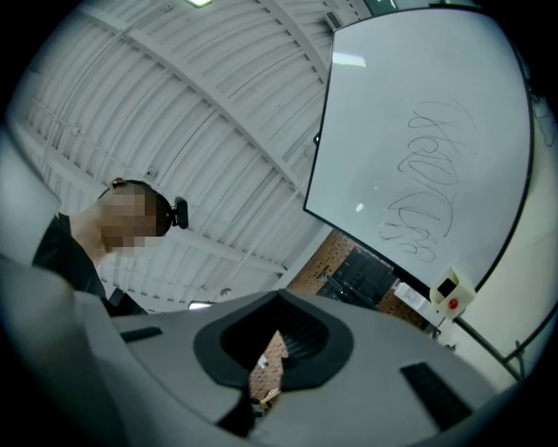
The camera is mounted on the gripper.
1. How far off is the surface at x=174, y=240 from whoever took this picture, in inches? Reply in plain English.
Relative to the camera, the surface at x=174, y=240 sits at a depth of 60.7 inches.
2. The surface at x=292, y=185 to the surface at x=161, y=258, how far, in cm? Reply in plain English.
The direct distance between the surface at x=292, y=185 and the surface at x=161, y=258 works out to 232.8 centimeters.
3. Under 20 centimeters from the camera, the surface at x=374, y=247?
No.
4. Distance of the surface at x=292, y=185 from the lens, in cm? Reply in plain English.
The surface at x=292, y=185 has a depth from the camera of 211.8 centimeters.
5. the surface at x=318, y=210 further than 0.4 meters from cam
Yes.
